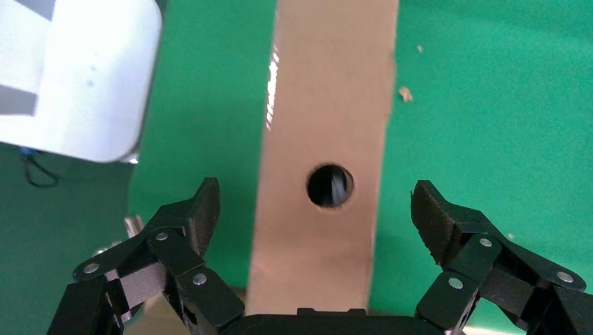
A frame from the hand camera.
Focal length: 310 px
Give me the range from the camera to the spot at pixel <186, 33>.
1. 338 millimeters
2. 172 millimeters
1
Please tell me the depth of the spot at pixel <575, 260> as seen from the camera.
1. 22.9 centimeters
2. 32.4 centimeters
2
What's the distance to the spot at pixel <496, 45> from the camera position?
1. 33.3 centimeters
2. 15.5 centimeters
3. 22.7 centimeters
1
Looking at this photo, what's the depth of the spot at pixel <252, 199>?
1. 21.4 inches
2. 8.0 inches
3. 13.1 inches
3
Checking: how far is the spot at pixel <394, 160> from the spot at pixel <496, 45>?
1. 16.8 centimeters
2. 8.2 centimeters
1
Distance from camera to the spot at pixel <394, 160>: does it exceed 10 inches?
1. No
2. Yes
2
